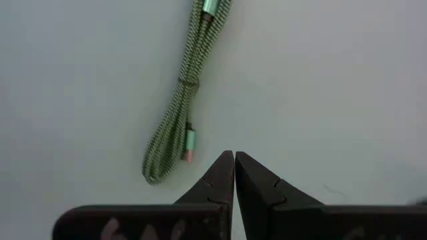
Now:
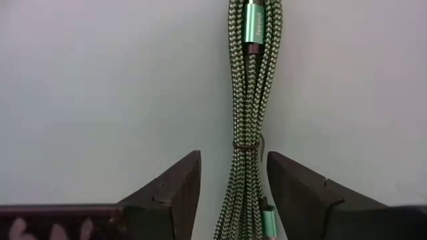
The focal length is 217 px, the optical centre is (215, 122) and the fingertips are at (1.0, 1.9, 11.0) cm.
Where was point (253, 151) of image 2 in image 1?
[191, 88]
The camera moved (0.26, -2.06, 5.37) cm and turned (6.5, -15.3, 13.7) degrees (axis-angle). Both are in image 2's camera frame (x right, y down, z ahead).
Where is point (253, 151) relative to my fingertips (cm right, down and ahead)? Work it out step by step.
Match in image 1: (191, 88)
Lens distortion: small
With the camera's turn undone = (191, 88) rotated by (-6.5, 15.3, -13.7) degrees = (244, 112)
Disparity in y = 112 - 151 = -39 px
Pixels from centre = 112 - 122 = -10 px
Depth = (focal length × move down - pixels from centre × move ahead) / disparity = (217 × (-2.06) - (-10) × 5.37) / (-39) = (-447.02 - (-53.7)) / (-39) = -393.32 / (-39) = 10.1 cm
Right of the camera = (x - centre x) × depth / focal length = (253 - 215) × 10.1 / 217 = 1.8 cm
Down from the camera = (y - centre y) × depth / focal length = (151 - 122) × 10.1 / 217 = 1.3 cm
Offset = (right, down, depth) - fingertips = (1.8, 1.3, 10.1) - (1.0, 1.9, 11.0) = (0.8, -0.6, -0.9) cm
Would closing now pinch that exact spot? yes
